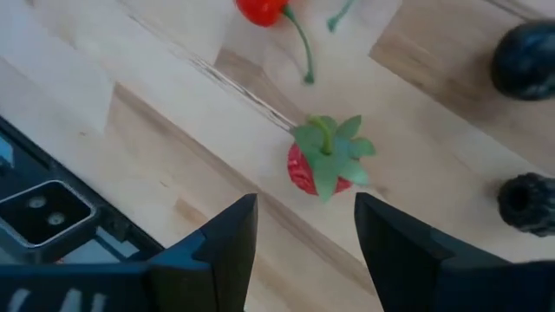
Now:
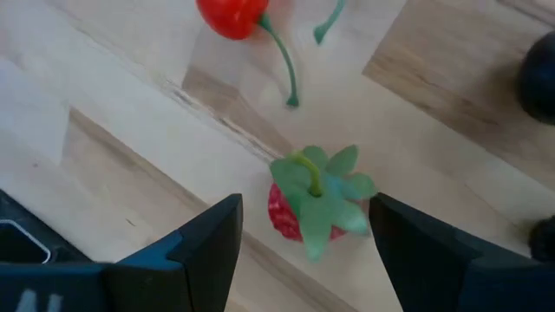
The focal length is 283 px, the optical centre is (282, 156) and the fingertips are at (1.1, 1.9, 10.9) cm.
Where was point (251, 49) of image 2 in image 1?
[274, 34]
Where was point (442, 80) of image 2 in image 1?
[434, 62]
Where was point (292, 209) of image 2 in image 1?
[307, 165]
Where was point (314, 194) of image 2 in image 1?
[325, 152]
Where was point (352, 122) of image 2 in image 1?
[358, 96]
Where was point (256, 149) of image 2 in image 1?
[275, 119]
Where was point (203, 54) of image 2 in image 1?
[234, 37]
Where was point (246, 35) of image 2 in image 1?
[272, 23]
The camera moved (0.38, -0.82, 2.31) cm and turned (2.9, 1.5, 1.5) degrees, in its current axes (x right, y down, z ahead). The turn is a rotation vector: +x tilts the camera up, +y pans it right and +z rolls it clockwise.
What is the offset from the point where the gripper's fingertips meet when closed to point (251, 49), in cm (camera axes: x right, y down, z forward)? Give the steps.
In image 1: (274, 34)
Lens distortion: small
With the camera's turn undone = (274, 34) rotated by (-2.9, -1.5, -1.5) degrees = (264, 51)
Disparity in x = 264 - 251 = 13 px
Pixels from centre = 264 - 282 = -18 px
Depth = (focal length * move right - pixels from centre * move ahead) / disparity = (283 * 0.38 - (-18) * 2.31) / 13 = (107.54 - (-41.58)) / 13 = 149.12 / 13 = 11.5 cm
Right of the camera = (x - centre x) * depth / focal length = (251 - 282) * 11.5 / 283 = -1.3 cm
Down from the camera = (y - centre y) * depth / focal length = (49 - 156) * 11.5 / 283 = -4.3 cm
Offset = (right, down, depth) - fingertips = (-1.3, -4.3, 11.5) - (1.1, 1.9, 10.9) = (-2.4, -6.2, 0.6) cm
Is that point where the fingertips would close? no
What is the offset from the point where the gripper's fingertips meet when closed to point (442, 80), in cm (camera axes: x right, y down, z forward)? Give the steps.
In image 1: (434, 62)
Lens distortion: small
With the camera's turn undone = (434, 62) rotated by (-2.9, -1.5, -1.5) degrees = (420, 75)
Disparity in x = 420 - 442 = -22 px
Pixels from centre = 420 - 282 = 138 px
Depth = (focal length * move right - pixels from centre * move ahead) / disparity = (283 * 0.38 - 138 * 2.31) / (-22) = (107.54 - 318.78) / (-22) = -211.24 / (-22) = 9.6 cm
Right of the camera = (x - centre x) * depth / focal length = (442 - 282) * 9.6 / 283 = 5.4 cm
Down from the camera = (y - centre y) * depth / focal length = (80 - 156) * 9.6 / 283 = -2.6 cm
Offset = (right, down, depth) - fingertips = (5.4, -2.6, 9.6) - (1.1, 1.9, 10.9) = (4.3, -4.5, -1.3) cm
Is that point where the fingertips would close? no
